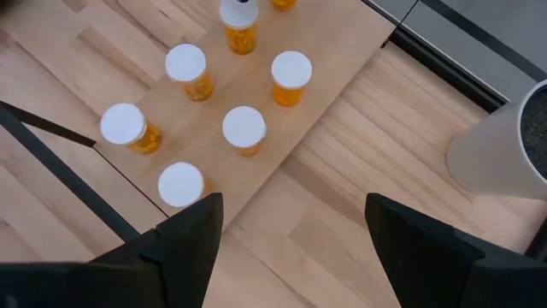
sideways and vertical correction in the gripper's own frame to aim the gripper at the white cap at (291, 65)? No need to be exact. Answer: Right: 1cm / up: 4cm.
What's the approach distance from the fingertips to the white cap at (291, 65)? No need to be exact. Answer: 23cm.
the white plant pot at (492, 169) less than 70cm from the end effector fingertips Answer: Yes.
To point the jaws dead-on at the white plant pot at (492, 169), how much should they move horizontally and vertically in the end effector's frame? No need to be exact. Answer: Right: 25cm / down: 7cm.
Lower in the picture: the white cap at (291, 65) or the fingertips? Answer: The fingertips.
